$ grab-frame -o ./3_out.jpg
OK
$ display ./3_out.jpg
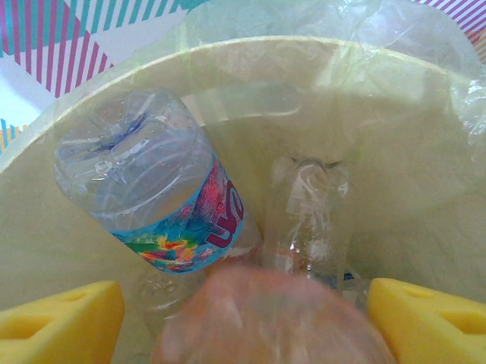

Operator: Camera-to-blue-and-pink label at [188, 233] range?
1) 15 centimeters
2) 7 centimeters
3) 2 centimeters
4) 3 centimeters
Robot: 1
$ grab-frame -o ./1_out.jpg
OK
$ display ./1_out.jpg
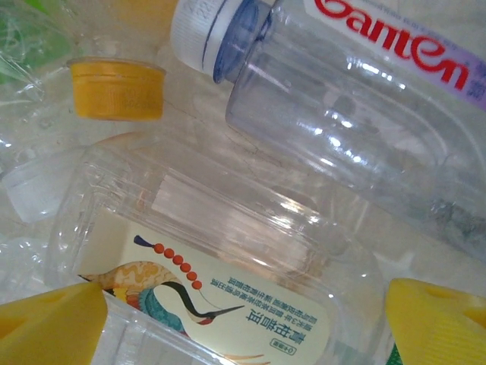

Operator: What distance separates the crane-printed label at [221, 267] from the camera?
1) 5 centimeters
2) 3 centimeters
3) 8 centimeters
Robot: 3
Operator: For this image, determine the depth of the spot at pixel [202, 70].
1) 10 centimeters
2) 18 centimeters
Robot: 1
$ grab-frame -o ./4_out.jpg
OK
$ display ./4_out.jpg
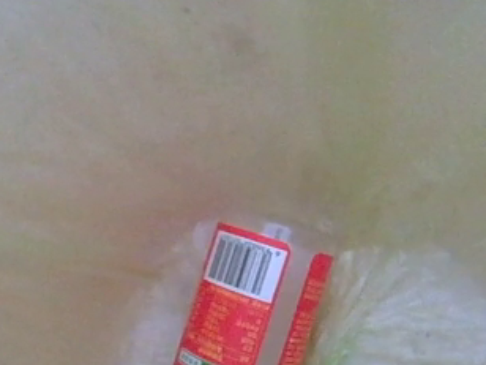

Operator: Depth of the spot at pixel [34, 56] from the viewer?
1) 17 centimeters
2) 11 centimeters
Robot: 1
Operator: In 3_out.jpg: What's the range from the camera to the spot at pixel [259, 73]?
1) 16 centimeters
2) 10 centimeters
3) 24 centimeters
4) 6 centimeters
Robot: 1
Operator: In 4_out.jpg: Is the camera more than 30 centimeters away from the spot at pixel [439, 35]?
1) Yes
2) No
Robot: 2
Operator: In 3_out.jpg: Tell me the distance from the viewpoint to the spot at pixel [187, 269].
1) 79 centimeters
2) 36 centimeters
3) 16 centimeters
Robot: 3
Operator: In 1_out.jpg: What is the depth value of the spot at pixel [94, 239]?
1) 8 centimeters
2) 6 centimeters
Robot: 1
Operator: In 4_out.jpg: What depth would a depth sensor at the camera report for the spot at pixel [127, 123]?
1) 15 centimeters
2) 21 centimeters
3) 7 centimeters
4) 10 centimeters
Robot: 2
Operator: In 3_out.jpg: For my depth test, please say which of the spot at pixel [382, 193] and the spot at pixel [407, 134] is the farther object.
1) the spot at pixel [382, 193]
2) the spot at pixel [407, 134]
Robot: 1
